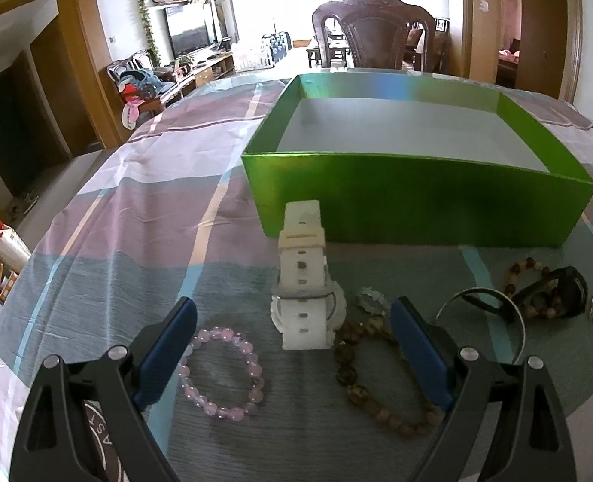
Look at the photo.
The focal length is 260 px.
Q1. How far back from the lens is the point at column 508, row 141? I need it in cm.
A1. 23.1 cm

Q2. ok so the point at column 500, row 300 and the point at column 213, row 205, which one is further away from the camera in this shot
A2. The point at column 213, row 205

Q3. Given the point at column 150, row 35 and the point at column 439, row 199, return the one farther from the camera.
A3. The point at column 150, row 35

